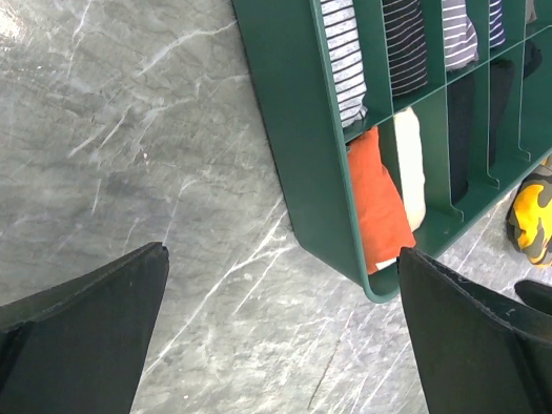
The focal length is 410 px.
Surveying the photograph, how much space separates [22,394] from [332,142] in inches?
6.81

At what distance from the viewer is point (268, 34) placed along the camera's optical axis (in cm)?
22.4

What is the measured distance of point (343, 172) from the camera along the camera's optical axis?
221mm

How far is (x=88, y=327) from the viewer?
9.7 cm

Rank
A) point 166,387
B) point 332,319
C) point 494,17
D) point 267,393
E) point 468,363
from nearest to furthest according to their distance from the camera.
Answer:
point 468,363 < point 166,387 < point 494,17 < point 267,393 < point 332,319

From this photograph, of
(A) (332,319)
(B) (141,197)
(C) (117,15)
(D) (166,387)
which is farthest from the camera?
(A) (332,319)

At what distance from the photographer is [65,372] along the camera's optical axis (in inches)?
3.48

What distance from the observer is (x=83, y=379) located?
9.5cm

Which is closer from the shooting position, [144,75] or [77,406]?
[77,406]

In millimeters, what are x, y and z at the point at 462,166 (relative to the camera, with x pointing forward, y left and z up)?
(346, -161, 35)

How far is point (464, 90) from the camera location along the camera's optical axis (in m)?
0.313

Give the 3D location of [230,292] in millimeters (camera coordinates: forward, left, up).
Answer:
(305, 33, -63)

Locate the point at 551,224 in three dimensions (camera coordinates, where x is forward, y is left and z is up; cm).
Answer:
(58.1, -40.7, -2.6)

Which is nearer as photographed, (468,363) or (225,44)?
(468,363)

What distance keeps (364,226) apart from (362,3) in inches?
5.26

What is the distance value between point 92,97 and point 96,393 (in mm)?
161

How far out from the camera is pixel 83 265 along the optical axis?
236 mm

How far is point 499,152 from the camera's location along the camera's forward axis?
39.0 cm

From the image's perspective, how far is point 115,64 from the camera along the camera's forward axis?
217 millimetres

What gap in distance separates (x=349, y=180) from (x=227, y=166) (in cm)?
8.9

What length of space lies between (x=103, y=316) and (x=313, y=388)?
340 mm

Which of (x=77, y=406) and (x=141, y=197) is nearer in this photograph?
(x=77, y=406)

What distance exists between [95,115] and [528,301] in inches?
10.28
